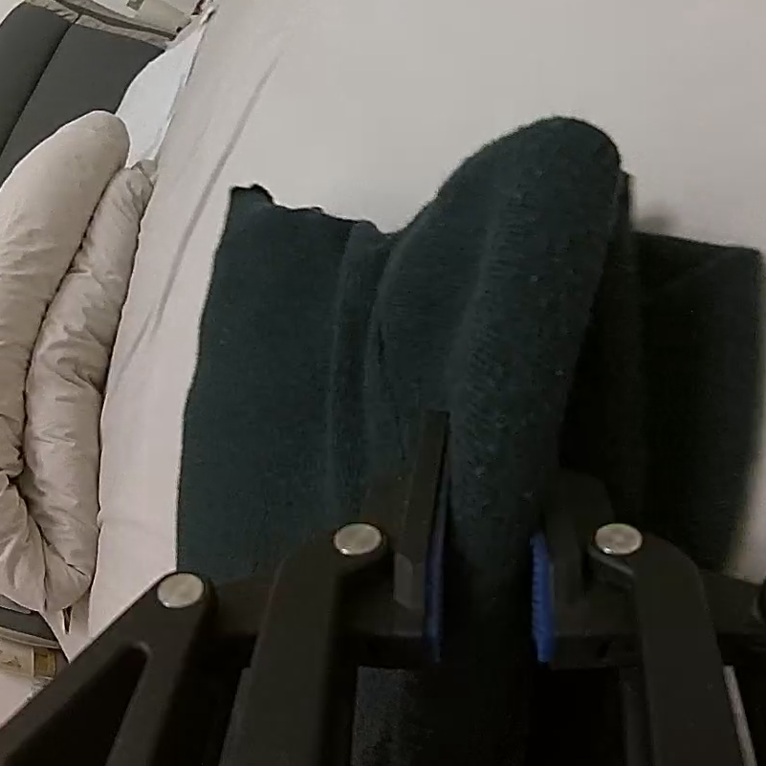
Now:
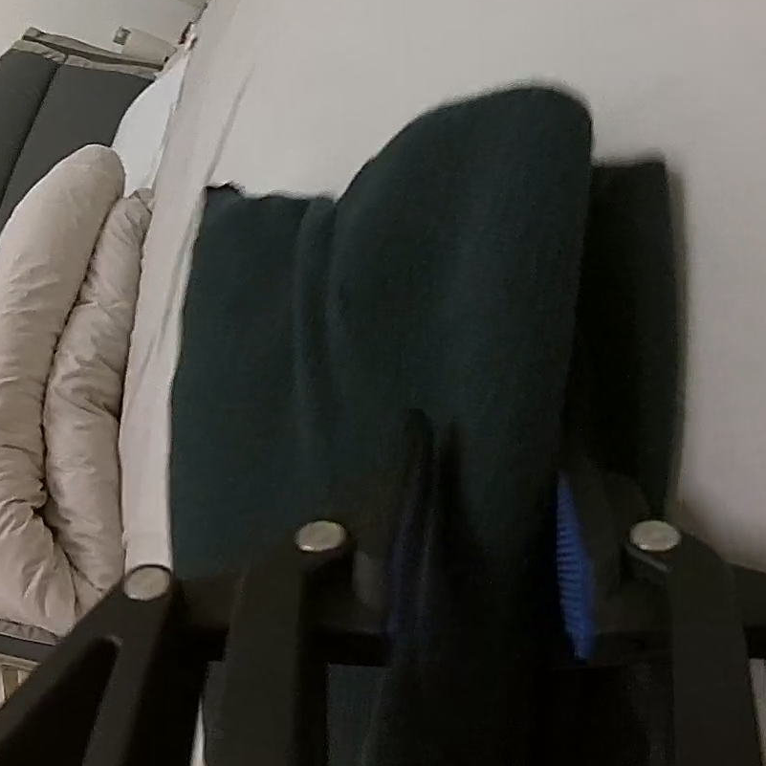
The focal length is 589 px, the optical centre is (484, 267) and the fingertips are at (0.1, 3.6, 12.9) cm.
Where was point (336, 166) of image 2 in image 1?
[370, 184]
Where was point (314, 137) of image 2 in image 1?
[342, 141]
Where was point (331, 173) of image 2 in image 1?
[364, 191]
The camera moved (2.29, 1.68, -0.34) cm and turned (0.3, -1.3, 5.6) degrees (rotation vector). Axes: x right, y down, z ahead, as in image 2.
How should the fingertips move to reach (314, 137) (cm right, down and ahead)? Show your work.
In image 1: (342, 141)
Lens distortion: too large to triangulate
Depth by eye ~ 34.7 cm
Right of the camera ~ -10.5 cm
Down from the camera ~ -8.0 cm
From the fingertips = (right, down, depth) - fingertips = (-10.5, -8.0, 34.7) - (0.1, 3.6, 12.9) = (-10.6, -11.6, 21.8) cm
Between the fingers? no
